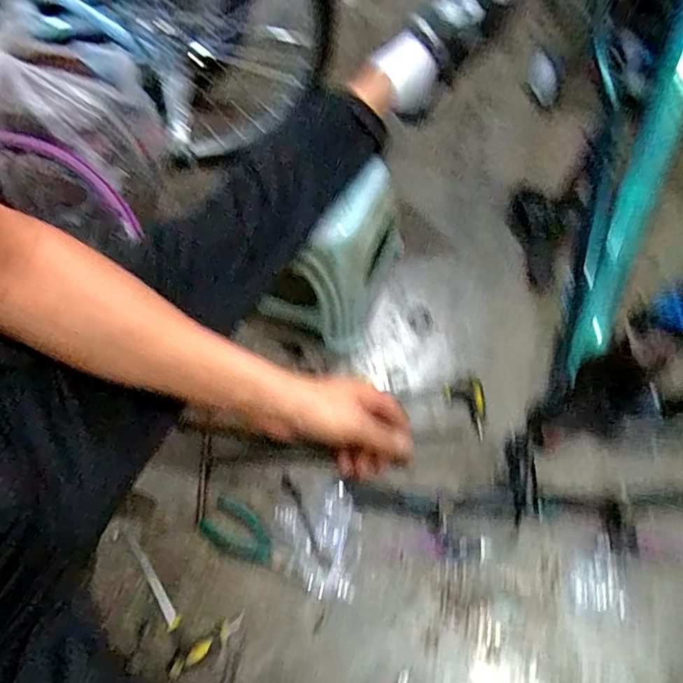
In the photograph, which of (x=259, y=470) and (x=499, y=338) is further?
(x=499, y=338)

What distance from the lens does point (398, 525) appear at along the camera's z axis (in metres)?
0.742

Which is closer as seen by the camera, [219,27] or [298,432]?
[298,432]

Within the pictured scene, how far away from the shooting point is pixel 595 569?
2.354 feet

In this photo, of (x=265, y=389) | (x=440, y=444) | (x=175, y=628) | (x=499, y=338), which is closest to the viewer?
(x=265, y=389)

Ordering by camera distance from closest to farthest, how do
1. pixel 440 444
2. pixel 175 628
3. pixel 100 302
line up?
1. pixel 100 302
2. pixel 175 628
3. pixel 440 444

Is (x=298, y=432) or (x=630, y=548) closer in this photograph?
(x=298, y=432)

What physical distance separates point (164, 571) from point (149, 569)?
0.021 meters

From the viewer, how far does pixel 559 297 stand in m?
0.909

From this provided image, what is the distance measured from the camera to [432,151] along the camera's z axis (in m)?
1.083

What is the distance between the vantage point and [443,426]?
0.832m

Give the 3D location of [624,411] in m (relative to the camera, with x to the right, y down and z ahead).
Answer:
(0.298, 0.074, 0.552)

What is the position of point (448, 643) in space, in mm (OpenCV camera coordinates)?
(138, 391, 679)

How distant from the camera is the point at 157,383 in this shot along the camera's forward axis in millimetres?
435

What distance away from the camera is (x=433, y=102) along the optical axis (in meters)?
0.952

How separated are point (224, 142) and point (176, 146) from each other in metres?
0.213

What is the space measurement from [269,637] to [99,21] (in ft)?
2.886

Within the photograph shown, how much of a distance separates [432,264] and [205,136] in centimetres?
53.7

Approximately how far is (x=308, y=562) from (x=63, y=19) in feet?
2.744

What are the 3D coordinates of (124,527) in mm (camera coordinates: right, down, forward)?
(-302, 259, 732)

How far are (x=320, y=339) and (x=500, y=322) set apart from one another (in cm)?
32.9

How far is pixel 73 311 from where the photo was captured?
39.8cm

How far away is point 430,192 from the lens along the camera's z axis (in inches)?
44.51
